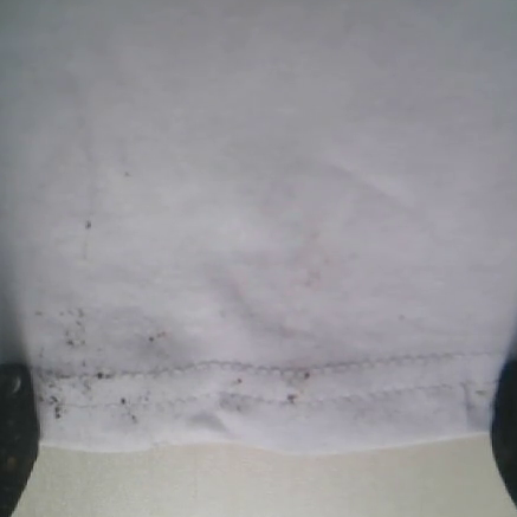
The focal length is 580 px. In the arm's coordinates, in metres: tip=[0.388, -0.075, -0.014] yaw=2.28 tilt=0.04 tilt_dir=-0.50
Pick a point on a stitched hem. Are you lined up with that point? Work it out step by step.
Stitched hem: pixel (265, 393)
Going straight down, the gripper lands at: (270, 397)
Offset right in the image ≈ -0.001 m
Offset up in the image ≈ 0.000 m
Image right, in the arm's axes = (cos(yaw), sin(yaw)) = (cos(2.28), sin(2.28)) = (-0.651, 0.759)
Image up, in the arm's axes = (-sin(yaw), cos(yaw)) = (-0.759, -0.651)
Move = offset right · image right + offset up · image up = -0.001 · (-0.651, 0.759) + 0.000 · (-0.759, -0.651) = (0.001, -0.001) m
New position = tip + move = (0.388, -0.075) + (0.001, -0.001) = (0.389, -0.076) m
Length of the move = √(0.001² + (-0.001)²) = 0.001 m
Lined up (within 0.02 m)? 0.001 < 0.02, so yes
